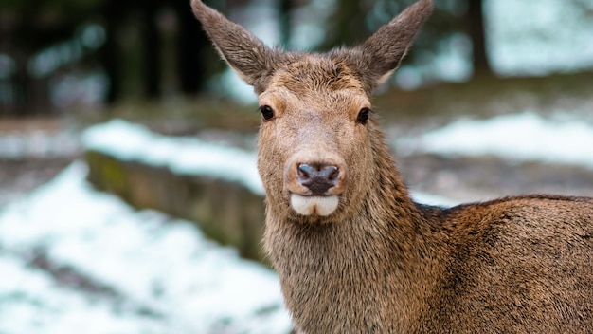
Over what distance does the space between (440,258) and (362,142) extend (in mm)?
759

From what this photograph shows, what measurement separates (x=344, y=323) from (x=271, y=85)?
1.31 meters

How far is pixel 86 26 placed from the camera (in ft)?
80.7

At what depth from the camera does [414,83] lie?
20.1 metres

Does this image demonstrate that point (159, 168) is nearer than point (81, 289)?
No

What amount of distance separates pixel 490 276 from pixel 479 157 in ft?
21.3

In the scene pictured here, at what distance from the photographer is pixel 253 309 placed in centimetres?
717

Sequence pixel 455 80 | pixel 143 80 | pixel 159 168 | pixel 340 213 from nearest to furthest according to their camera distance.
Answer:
pixel 340 213, pixel 159 168, pixel 455 80, pixel 143 80

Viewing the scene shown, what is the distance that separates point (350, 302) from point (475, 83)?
1249cm

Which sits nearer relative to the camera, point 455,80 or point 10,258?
point 10,258

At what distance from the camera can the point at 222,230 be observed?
866 cm

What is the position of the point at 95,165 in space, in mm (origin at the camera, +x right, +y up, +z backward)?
(-2883, 20, -11773)

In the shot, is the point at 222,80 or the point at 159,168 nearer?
the point at 159,168

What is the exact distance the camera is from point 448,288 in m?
4.25

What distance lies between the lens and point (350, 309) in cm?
420

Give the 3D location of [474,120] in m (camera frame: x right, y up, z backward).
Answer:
(2.71, 0.70, -12.53)

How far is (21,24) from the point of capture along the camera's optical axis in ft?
78.3

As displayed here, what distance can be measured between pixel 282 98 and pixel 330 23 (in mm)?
14303

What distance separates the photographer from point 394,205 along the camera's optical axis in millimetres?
4441

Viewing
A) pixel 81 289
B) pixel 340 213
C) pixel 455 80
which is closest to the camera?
pixel 340 213

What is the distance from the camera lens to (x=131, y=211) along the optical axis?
10453 mm

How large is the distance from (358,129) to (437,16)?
14927mm

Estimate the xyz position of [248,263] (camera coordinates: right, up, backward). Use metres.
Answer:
(-0.47, -0.94, -8.08)
